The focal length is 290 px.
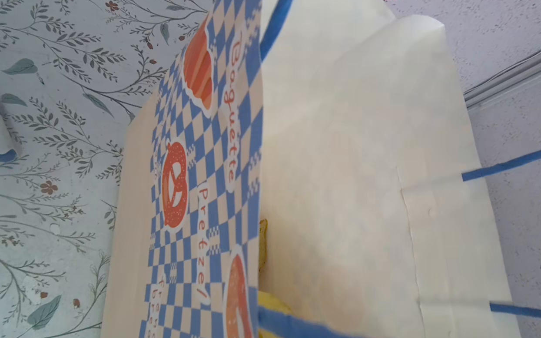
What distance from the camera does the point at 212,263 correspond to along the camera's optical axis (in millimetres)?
108

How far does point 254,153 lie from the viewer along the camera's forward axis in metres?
0.090

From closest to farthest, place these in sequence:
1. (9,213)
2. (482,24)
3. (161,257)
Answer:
(161,257) → (9,213) → (482,24)

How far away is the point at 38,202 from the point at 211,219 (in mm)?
280

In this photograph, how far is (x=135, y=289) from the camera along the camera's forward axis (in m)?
0.191

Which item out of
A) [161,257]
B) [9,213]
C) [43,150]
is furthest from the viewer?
[43,150]

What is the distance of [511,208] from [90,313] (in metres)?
0.866

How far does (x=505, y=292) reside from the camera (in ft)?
0.723

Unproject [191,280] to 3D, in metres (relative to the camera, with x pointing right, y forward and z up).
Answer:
(-0.035, 0.122, -0.046)

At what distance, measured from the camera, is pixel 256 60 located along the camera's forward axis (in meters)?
0.096

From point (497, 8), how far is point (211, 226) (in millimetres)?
731

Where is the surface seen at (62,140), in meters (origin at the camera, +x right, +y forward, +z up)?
(-0.233, 0.318, 0.029)

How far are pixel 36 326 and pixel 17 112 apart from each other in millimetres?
211

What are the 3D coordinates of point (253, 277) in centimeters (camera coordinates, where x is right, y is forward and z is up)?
(-0.5, 8.2, -3.0)

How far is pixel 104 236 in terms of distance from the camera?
30.7 cm

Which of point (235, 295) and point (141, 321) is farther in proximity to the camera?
point (141, 321)

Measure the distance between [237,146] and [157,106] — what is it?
119 mm

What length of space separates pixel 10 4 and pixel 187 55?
13.35 inches

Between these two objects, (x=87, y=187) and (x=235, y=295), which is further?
(x=87, y=187)

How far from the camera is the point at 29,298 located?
10.18 inches

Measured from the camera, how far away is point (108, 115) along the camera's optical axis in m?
0.354

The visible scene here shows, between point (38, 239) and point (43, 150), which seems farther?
point (43, 150)

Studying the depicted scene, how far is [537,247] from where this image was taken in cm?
65.5
